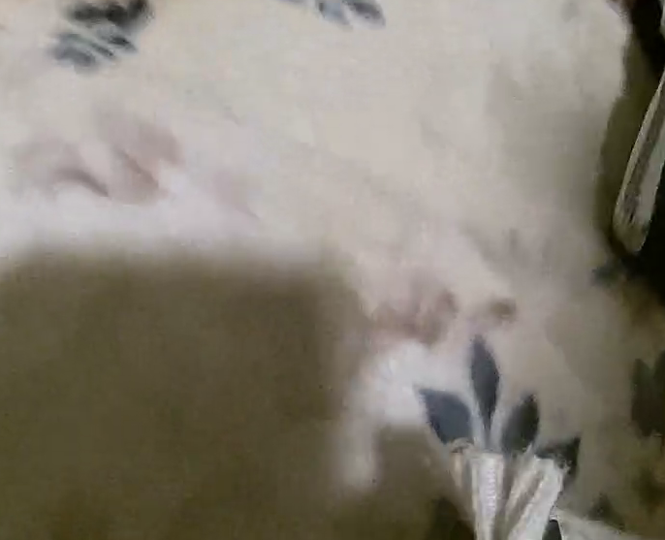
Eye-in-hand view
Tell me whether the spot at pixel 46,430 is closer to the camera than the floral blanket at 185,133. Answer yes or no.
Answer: Yes
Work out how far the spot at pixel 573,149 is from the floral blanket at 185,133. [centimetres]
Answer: That's roughly 16.4 centimetres.
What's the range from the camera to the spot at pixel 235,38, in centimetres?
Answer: 18.7 centimetres.
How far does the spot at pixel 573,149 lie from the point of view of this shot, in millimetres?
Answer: 242 millimetres or so.
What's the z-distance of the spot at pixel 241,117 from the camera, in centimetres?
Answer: It's about 17.8 centimetres away.
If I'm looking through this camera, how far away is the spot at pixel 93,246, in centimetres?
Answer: Looks like 14.6 centimetres.
